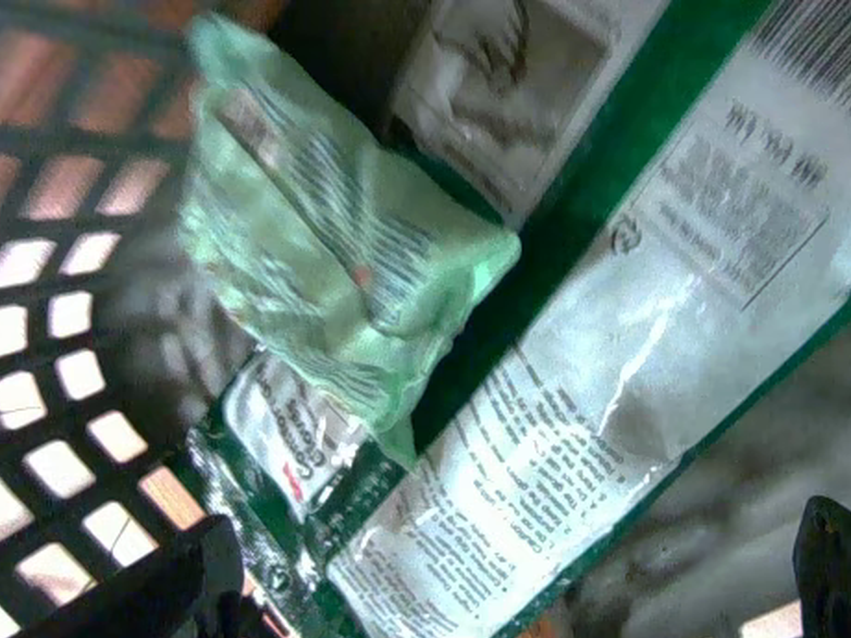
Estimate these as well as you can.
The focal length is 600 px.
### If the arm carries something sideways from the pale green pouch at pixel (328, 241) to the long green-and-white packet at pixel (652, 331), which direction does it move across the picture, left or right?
right

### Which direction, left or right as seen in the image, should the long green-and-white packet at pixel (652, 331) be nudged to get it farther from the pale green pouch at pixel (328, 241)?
right

